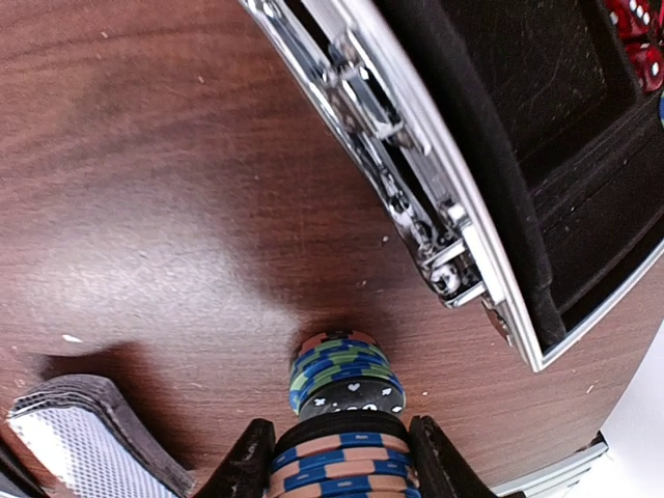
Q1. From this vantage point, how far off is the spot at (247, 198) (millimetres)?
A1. 106 millimetres

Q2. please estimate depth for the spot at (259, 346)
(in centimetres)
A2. 12.9 centimetres

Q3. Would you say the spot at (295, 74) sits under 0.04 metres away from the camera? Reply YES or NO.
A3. NO

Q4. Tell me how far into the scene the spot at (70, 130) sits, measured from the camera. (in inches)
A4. 3.4 inches

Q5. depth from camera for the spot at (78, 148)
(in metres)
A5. 0.089 metres

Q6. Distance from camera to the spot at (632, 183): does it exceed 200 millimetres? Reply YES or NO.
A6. NO

